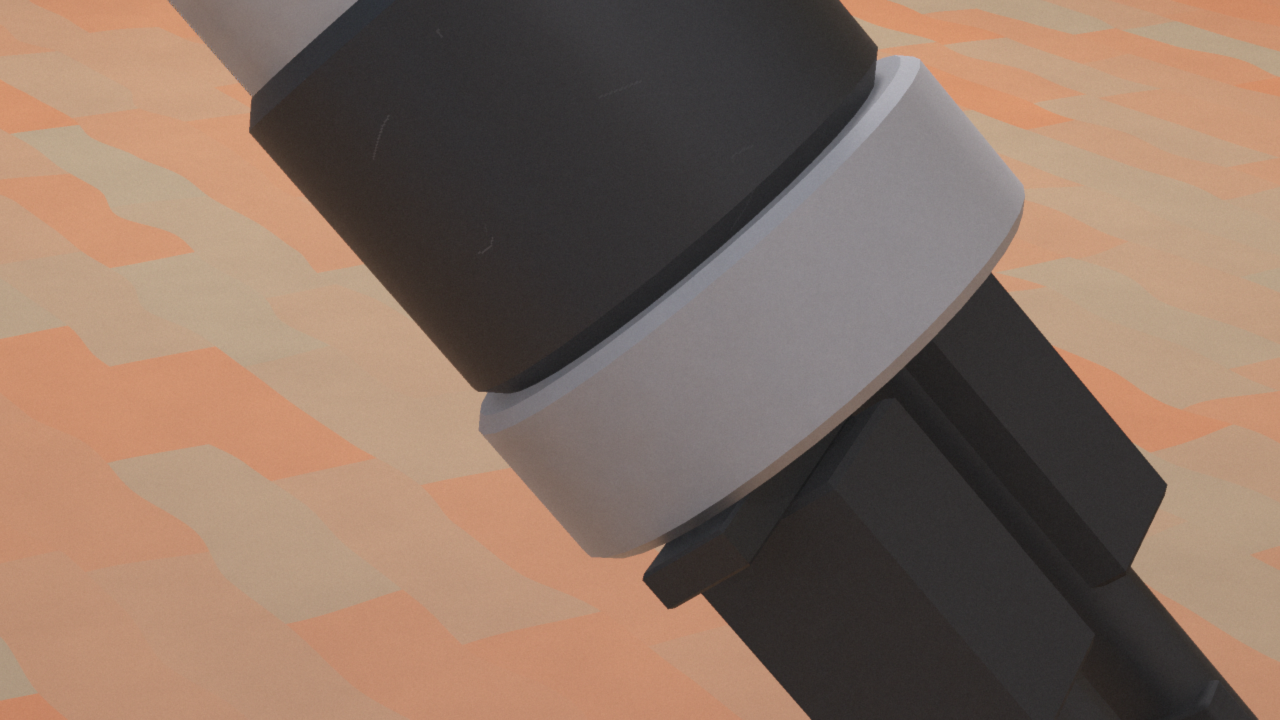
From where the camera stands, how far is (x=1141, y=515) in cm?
36.9

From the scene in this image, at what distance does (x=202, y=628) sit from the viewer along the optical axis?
2.703 ft

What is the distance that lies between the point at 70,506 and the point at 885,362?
63.5 cm

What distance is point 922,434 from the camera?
1.127ft

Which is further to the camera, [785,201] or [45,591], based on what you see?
[45,591]

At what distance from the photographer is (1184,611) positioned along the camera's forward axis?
85.1 cm

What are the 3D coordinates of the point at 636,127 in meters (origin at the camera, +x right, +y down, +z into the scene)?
(0.000, -0.028, 0.315)

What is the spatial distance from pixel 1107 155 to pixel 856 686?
41.08 inches

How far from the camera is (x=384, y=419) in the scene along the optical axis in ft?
3.251

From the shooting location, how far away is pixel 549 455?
334mm

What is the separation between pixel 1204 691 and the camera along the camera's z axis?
0.367 m

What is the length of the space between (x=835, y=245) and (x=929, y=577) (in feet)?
0.149

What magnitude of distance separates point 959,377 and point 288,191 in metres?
0.935

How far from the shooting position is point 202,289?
112.5 centimetres

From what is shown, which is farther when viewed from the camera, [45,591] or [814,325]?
[45,591]

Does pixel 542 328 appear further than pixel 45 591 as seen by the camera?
No

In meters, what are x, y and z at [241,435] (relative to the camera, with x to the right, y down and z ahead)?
(-0.148, 0.028, 0.973)

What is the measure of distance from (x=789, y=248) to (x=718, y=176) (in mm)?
12

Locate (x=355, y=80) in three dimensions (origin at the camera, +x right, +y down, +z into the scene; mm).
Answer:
(-35, -34, 318)

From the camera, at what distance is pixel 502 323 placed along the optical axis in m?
0.328

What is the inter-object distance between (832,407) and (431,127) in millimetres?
60
